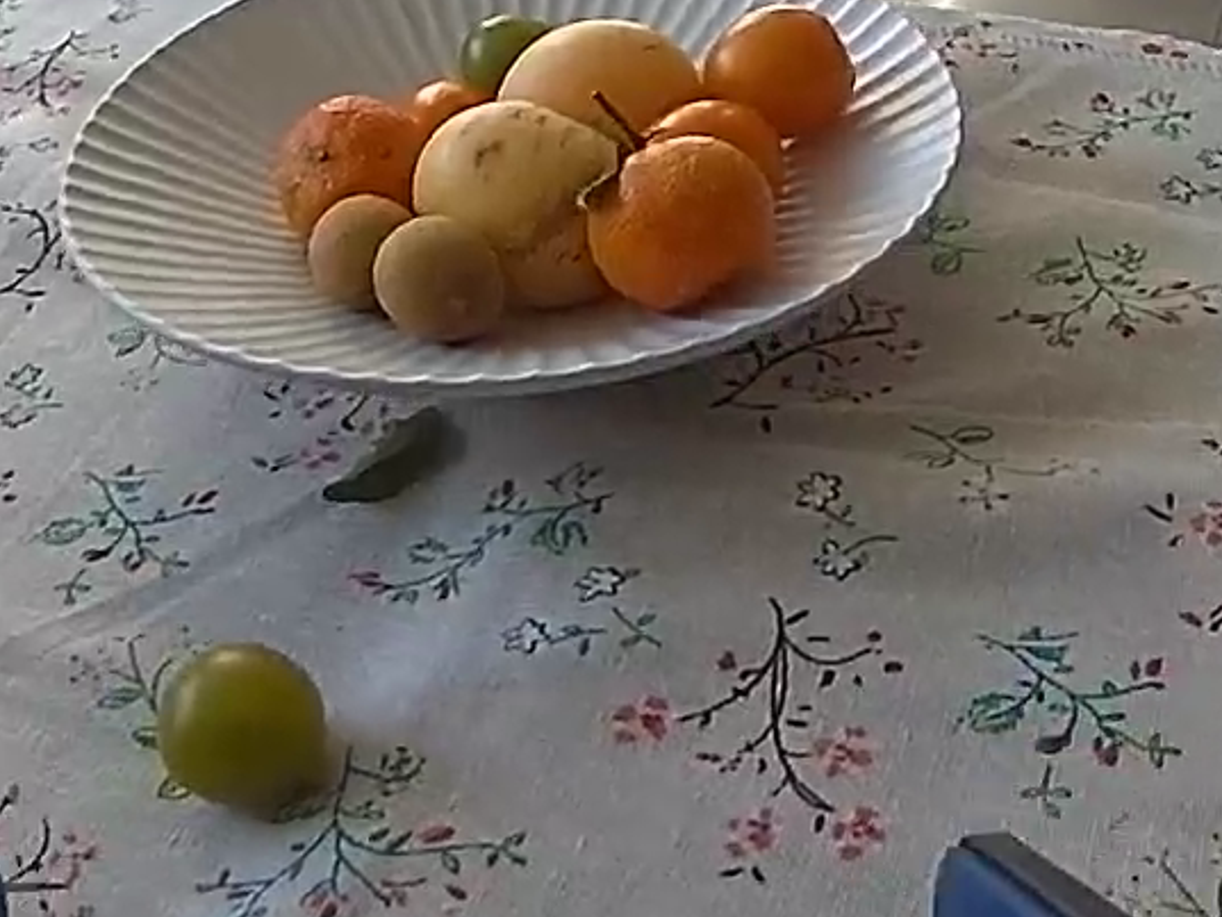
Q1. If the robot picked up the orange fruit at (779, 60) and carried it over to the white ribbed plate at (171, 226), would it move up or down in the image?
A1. Down

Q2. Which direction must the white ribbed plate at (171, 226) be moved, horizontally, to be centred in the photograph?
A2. Right

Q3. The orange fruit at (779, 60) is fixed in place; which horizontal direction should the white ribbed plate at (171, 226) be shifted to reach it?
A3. Right

